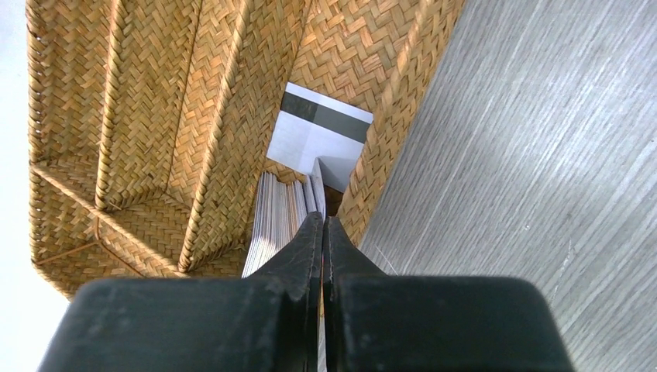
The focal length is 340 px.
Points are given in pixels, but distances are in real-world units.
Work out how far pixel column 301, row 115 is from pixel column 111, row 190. Looks like 14.7 centimeters.
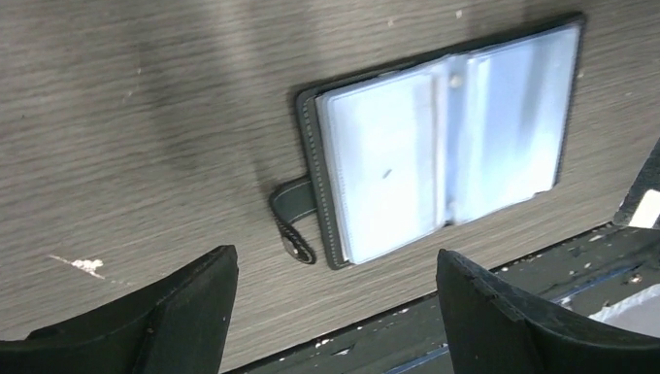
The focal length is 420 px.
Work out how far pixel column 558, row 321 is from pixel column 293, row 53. Looks like 13.6 centimeters.
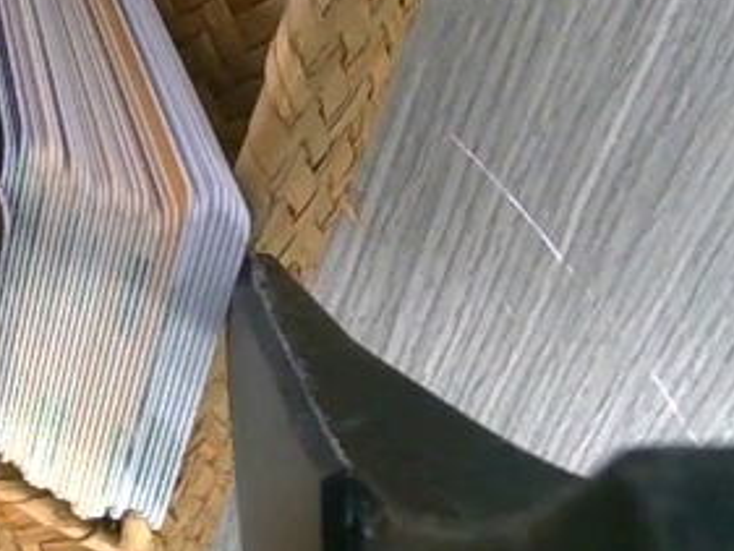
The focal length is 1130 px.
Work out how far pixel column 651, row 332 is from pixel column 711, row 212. Looks like 2.4 centimeters.
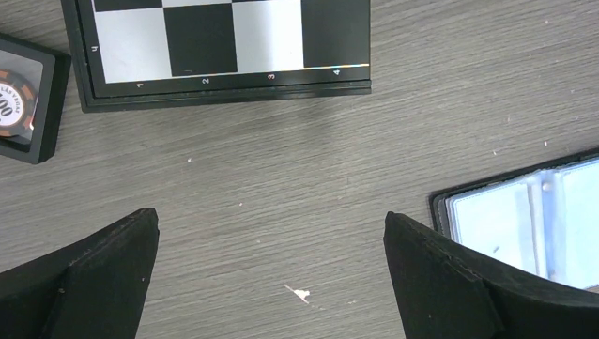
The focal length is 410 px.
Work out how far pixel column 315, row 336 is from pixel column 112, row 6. Looks like 26.3 centimeters.
